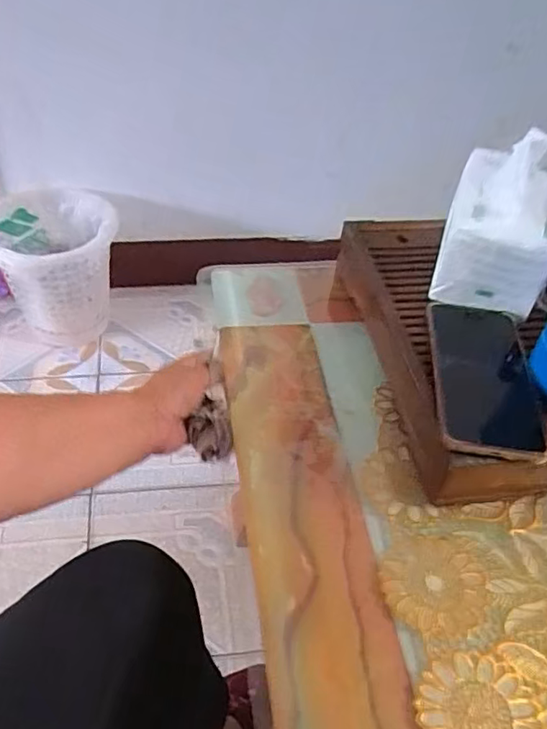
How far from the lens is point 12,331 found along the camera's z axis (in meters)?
1.28

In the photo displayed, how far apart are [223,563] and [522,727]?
2.048 feet

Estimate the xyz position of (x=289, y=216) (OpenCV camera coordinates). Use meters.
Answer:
(0.031, -0.306, 1.303)

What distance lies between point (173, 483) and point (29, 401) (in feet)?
2.14

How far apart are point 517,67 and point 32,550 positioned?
3.527ft

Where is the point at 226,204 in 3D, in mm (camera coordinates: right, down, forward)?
(-105, -332, 1286)

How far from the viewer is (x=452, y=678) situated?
0.36 meters

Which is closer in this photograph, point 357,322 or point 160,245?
point 357,322

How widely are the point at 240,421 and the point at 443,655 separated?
0.834 ft

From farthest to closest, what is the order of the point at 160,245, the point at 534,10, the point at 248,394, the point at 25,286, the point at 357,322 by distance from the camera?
the point at 160,245 → the point at 25,286 → the point at 534,10 → the point at 357,322 → the point at 248,394

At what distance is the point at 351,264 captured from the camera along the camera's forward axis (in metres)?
0.65

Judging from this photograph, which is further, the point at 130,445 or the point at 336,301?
the point at 336,301

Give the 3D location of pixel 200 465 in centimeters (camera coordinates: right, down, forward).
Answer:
(-13.5, 19.2, 103.0)

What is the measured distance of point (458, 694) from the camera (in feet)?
1.15

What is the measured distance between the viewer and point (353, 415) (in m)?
0.53

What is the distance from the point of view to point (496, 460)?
42.0 centimetres

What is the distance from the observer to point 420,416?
1.673 feet

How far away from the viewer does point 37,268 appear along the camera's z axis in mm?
1062

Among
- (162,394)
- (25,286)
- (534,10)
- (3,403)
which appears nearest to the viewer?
(3,403)

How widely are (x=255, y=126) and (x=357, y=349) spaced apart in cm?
64.6

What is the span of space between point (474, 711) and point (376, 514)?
0.496ft

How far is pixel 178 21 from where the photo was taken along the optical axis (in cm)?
87.2

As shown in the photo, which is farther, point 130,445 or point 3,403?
point 130,445
